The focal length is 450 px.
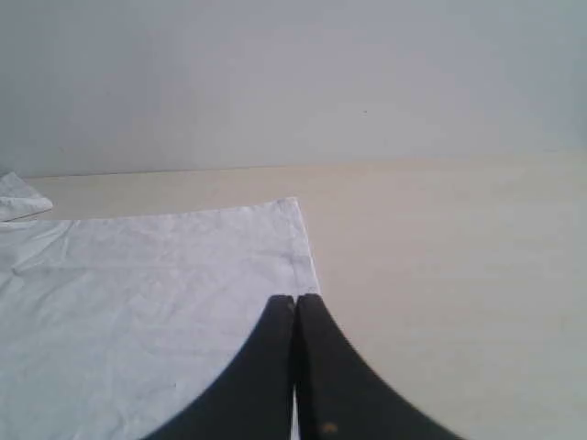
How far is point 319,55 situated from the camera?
599mm

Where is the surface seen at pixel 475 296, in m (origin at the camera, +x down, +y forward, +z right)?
(0.085, 0.412, 0.166)

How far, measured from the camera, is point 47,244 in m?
0.53

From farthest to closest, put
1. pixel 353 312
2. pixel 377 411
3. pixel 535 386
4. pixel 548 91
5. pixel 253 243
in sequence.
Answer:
pixel 548 91 → pixel 253 243 → pixel 353 312 → pixel 535 386 → pixel 377 411

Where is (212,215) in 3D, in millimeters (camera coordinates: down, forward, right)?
(16, 562, -99)

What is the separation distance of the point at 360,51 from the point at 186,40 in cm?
22.8

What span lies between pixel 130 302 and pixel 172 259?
0.07 metres

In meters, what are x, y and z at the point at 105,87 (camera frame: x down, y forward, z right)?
(-0.159, 0.627, -0.256)

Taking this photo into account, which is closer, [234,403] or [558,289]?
[234,403]

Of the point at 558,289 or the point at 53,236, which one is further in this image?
the point at 53,236

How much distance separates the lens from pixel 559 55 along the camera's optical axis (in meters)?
0.59

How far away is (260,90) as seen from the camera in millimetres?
628

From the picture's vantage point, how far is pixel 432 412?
0.31 m

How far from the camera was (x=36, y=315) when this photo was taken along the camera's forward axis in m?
0.42

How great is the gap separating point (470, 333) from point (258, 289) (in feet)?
0.63

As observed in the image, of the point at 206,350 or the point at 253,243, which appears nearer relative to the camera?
the point at 206,350

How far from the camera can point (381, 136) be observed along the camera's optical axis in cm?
66.4

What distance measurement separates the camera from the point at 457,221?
525 millimetres

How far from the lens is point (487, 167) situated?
2.128 ft

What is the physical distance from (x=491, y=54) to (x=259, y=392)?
627 millimetres

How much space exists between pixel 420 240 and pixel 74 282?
363 mm

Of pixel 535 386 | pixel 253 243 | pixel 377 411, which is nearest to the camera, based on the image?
pixel 377 411

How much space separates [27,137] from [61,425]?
0.49m
